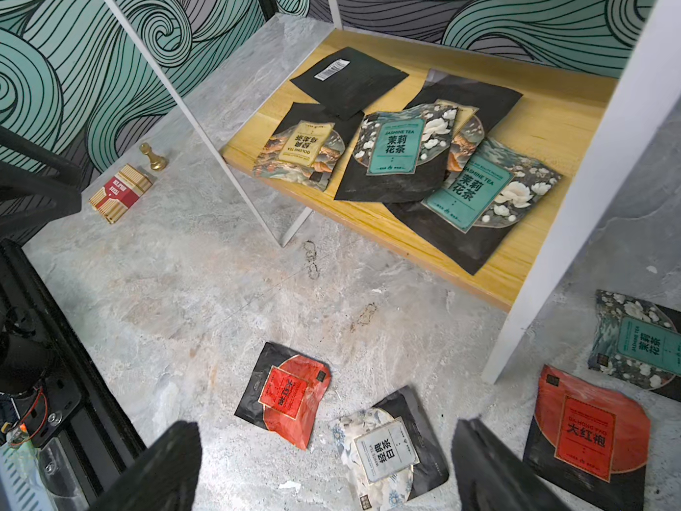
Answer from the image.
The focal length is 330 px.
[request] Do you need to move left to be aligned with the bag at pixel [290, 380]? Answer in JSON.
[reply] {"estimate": true}
